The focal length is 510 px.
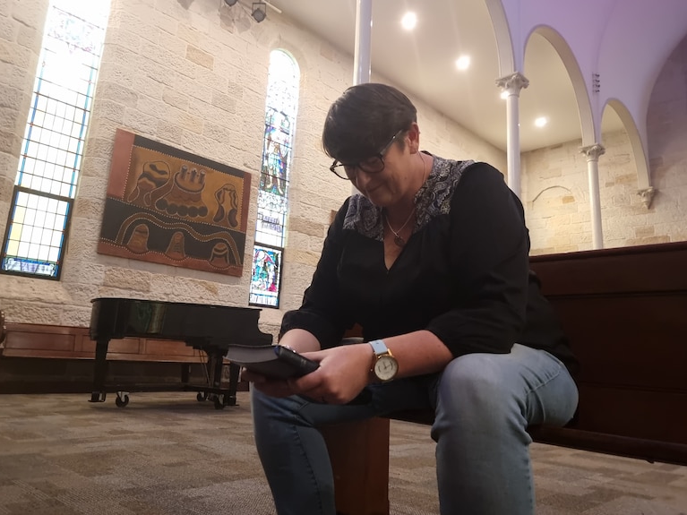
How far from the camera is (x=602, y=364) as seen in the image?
142 cm

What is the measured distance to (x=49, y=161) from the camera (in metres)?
6.22

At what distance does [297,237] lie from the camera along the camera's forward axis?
27.7 ft

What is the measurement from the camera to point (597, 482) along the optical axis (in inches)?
106

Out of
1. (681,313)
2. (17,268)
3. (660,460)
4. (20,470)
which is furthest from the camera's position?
(17,268)

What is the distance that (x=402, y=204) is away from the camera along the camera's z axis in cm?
130

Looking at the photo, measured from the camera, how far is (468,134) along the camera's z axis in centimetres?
1250

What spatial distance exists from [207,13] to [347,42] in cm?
273

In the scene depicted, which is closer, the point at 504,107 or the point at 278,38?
the point at 278,38

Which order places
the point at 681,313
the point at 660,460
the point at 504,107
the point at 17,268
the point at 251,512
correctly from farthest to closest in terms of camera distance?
1. the point at 504,107
2. the point at 17,268
3. the point at 251,512
4. the point at 681,313
5. the point at 660,460

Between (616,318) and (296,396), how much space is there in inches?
35.6

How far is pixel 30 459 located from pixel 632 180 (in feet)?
42.2

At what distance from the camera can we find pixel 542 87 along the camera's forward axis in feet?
35.3

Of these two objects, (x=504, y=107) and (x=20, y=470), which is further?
(x=504, y=107)

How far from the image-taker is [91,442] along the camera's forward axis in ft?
9.64

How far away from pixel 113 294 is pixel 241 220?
2.14m

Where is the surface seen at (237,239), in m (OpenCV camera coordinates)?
(-1.57, -0.27, 7.61)

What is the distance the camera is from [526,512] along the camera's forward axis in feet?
2.69

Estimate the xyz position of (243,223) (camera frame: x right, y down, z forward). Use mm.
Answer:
(-1508, -511, 7694)

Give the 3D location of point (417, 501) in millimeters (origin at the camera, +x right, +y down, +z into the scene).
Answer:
(296, 971, 2054)

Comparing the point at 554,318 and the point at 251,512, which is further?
the point at 251,512

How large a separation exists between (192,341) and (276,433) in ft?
12.5

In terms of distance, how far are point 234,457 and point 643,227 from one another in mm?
11727
